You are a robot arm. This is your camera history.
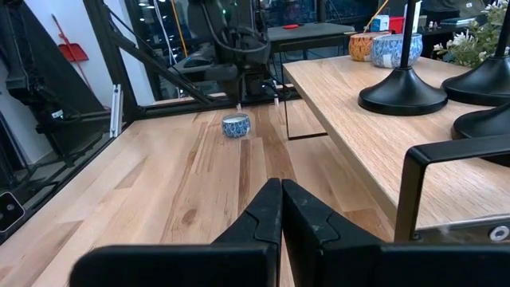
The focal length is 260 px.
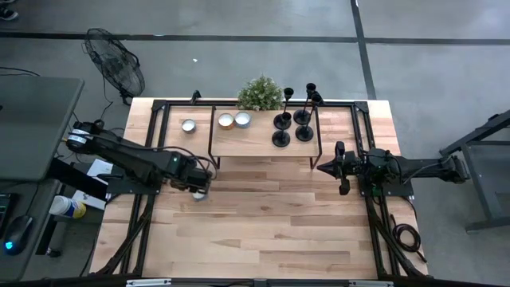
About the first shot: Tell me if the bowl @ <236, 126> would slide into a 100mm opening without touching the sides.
yep

